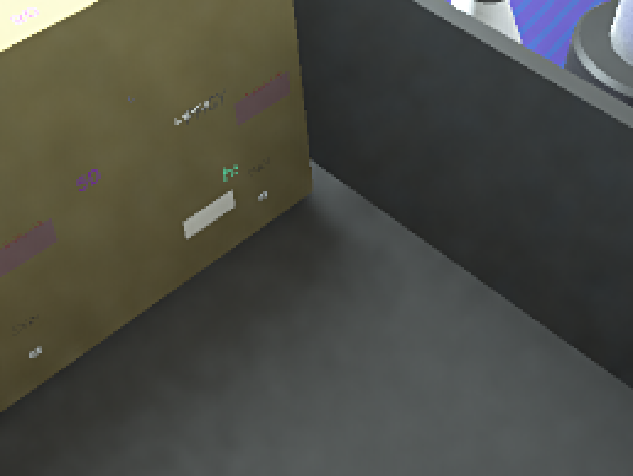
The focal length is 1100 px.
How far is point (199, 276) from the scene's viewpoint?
67.2 centimetres

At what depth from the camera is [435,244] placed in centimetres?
69.3

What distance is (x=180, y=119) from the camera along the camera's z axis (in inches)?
23.41

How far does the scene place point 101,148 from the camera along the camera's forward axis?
562 mm

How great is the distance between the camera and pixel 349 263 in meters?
0.684

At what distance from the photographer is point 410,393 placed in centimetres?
62.3
